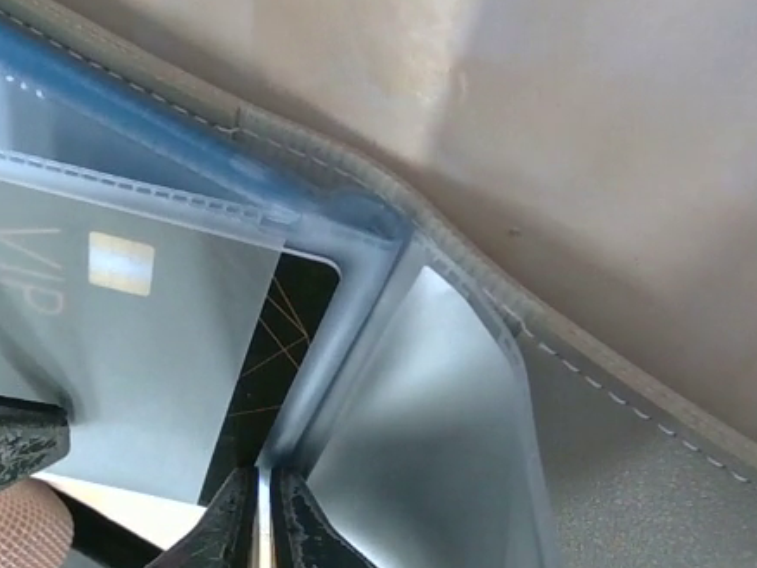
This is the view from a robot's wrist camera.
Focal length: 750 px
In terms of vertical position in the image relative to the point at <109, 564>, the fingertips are further up.
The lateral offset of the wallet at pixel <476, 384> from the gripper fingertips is 28 millimeters right.
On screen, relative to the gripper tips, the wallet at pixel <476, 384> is higher.
